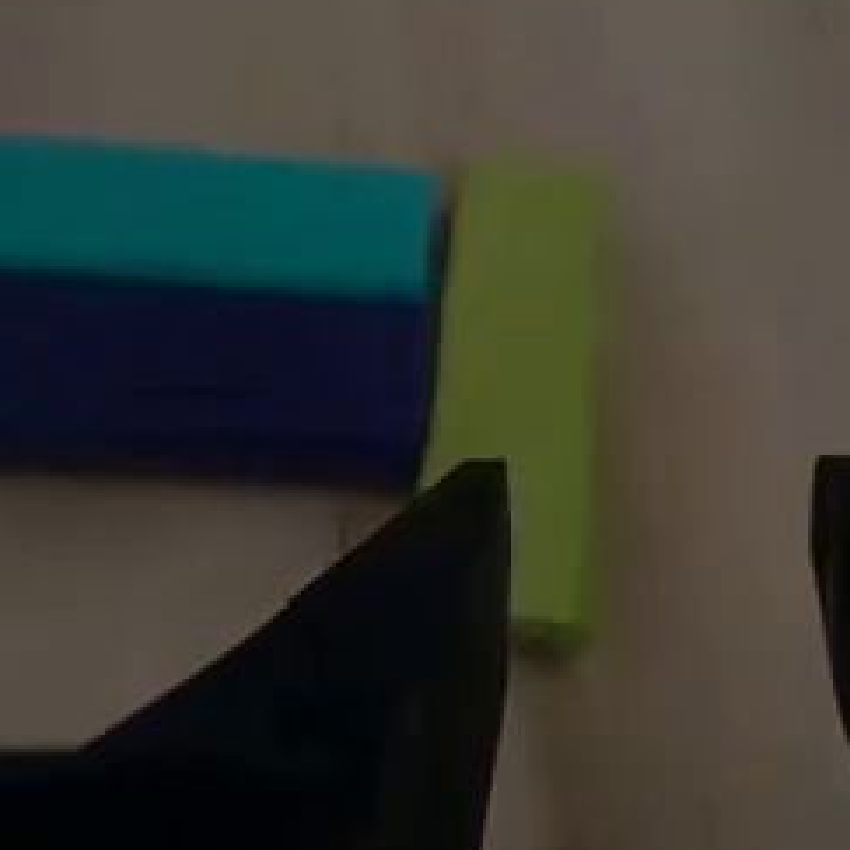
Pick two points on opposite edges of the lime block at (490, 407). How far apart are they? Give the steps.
Physical span ≈ 2.4 cm
Endpoints: (430, 406), (598, 411)
Span in pixels = √((598 − 430)² + (411 − 406)²) = 168 px
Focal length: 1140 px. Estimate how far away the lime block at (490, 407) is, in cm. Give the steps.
Depth = focal length × physical span / span in pixels = 1140 × 2.4 / 168 = 16.3 cm
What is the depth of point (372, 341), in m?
0.163
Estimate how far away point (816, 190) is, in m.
0.209
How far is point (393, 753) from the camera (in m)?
0.060
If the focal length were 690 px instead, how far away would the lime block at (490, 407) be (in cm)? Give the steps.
Depth = focal length × physical span / span in pixels = 690 × 2.4 / 168 = 9.9 cm
